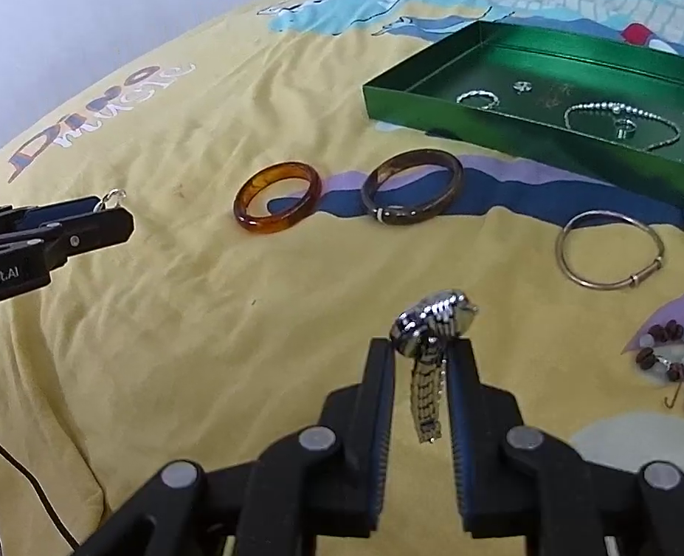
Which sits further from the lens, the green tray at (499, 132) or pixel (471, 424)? The green tray at (499, 132).
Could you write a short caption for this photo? A robot gripper holds up a shiny metal band above a yellow printed cloth scattered with jewellery.
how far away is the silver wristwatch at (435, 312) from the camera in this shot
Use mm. 111 mm.
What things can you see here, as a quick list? Black grippers, a silvery watch-like piece, bangles, beaded jewellery, a green tray, rings, a yellow printed cloth
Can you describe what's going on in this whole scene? A black gripper is holding a silvery, watch-like piece over a yellow cloth with colourful printed shapes. Bangles and a beaded piece lie on the cloth, and a shiny green tray at the back holds more jewellery. Another black gripper reaches in from the left with a small shiny item at its tip.
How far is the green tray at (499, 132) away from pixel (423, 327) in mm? 264 mm.
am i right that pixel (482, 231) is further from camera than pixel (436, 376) Yes.
